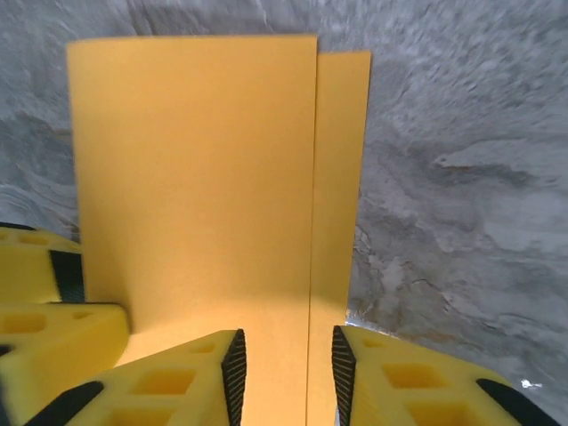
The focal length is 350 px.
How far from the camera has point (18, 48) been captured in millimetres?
148

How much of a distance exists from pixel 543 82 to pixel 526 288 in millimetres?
48

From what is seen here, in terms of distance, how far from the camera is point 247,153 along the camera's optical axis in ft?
0.345

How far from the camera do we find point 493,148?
0.082m

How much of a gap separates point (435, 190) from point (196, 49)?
0.260ft

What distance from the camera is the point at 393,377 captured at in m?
0.071

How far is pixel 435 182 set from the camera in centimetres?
8.9

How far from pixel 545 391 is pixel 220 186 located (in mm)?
103

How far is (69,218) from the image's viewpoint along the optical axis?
15.3cm

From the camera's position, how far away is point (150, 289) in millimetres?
118

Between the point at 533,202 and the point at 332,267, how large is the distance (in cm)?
5.3

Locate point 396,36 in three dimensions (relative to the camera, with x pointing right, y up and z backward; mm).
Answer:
(28, 44, -86)

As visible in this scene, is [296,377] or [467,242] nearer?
[467,242]

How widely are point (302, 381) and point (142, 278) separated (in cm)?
6.4

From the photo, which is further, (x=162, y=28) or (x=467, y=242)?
(x=162, y=28)

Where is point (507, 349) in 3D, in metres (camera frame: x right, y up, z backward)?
(0.057, -0.035, -0.088)

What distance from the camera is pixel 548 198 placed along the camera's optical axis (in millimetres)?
79

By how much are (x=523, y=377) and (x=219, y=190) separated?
0.098 metres

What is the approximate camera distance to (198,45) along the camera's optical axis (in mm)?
103

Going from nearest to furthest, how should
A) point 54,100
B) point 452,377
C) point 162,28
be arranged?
point 452,377 → point 162,28 → point 54,100

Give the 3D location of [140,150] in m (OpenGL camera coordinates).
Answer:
(-0.046, 0.020, -0.112)

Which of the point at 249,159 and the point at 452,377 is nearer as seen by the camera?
the point at 452,377

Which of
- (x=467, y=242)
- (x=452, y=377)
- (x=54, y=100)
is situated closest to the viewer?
(x=452, y=377)
